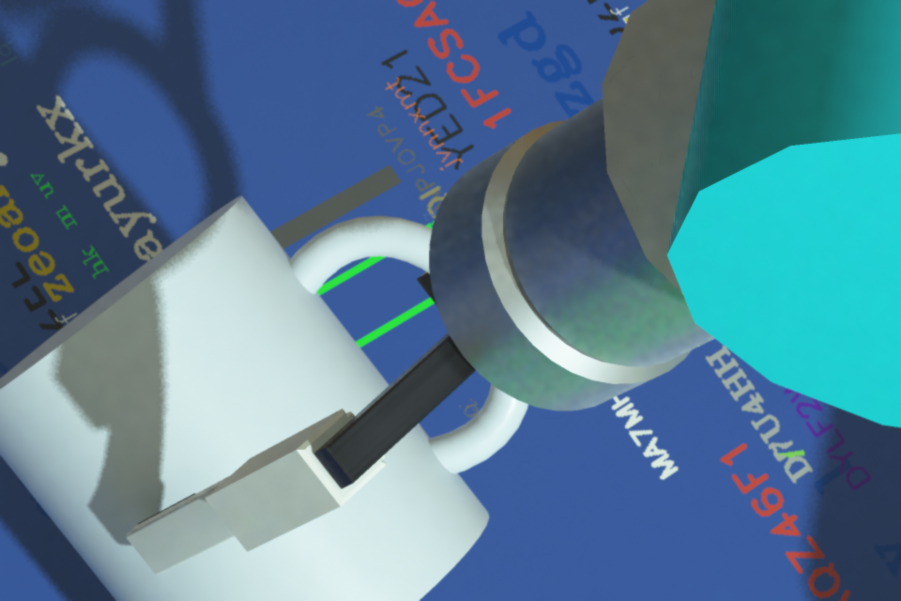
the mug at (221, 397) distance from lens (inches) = 29.4
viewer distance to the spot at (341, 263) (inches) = 30.6
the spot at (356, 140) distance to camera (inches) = 37.4
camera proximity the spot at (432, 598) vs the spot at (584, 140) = spot at (584, 140)
